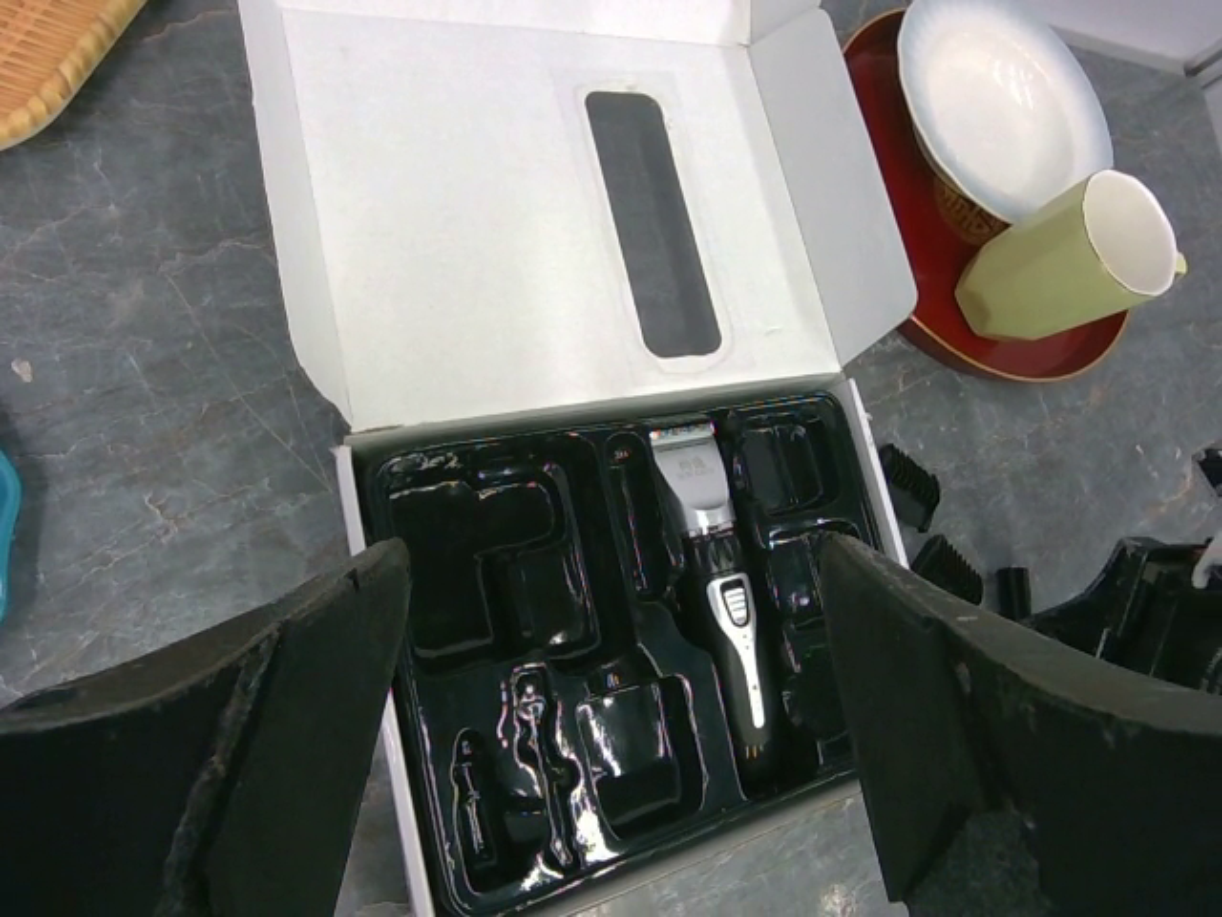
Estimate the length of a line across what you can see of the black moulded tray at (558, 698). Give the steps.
Physical span ≈ 19.3 cm
Edge pixels: (602, 425), (677, 847)
Span in the image = √((677 − 602)² + (847 − 425)²) = 429 px
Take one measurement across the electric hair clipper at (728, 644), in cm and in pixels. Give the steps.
Physical span ≈ 17.6 cm
Edge pixels: (679, 426), (758, 777)
Span in the image = √((758 − 679)² + (777 − 426)²) = 360 px
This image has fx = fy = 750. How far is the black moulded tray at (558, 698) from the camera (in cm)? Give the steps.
Depth = focal length × physical span / span in the image = 750 × 19.3 / 429 = 33.7 cm
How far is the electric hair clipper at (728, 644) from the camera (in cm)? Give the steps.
Depth = focal length × physical span / span in the image = 750 × 17.6 / 360 = 36.7 cm
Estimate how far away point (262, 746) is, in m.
0.088
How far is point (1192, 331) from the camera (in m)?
0.647
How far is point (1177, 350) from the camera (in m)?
0.632
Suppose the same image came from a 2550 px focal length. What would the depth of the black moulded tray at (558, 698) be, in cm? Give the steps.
Depth = focal length × physical span / span in the image = 2550 × 19.3 / 429 = 114.7 cm
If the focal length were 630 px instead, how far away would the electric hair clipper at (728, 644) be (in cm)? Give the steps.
Depth = focal length × physical span / span in the image = 630 × 17.6 / 360 = 30.8 cm
